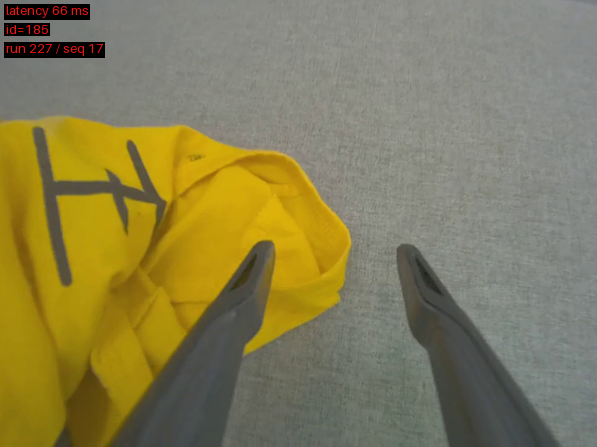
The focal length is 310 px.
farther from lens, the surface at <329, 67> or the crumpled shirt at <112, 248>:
the surface at <329, 67>
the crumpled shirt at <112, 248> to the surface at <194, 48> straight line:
14.1 centimetres
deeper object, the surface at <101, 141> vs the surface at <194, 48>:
the surface at <194, 48>
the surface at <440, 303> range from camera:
7.8 centimetres
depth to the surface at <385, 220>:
13.5 centimetres
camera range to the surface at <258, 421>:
11.6 centimetres
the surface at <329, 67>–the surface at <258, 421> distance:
17.5 centimetres
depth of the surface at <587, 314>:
11.4 centimetres
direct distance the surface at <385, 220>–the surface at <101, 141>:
11.7 centimetres
